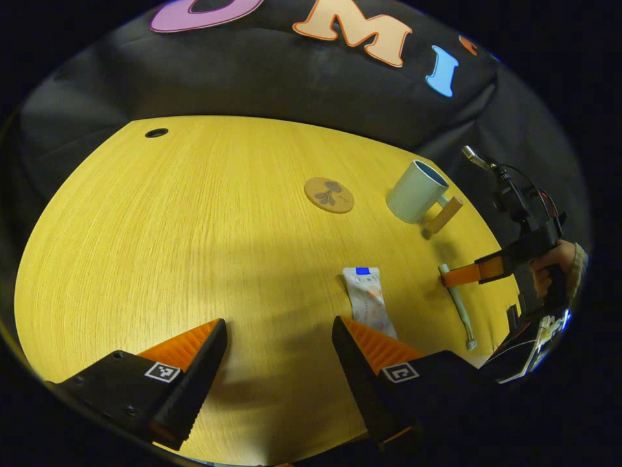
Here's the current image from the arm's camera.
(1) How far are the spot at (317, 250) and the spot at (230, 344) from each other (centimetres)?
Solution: Roughly 15.1 centimetres.
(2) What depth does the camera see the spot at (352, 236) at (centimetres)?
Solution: Looks like 28.1 centimetres.
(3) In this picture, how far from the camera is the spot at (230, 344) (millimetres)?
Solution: Looks like 145 millimetres.
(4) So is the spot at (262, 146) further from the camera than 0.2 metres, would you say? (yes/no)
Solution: Yes
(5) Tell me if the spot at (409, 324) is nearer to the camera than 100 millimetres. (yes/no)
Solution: No
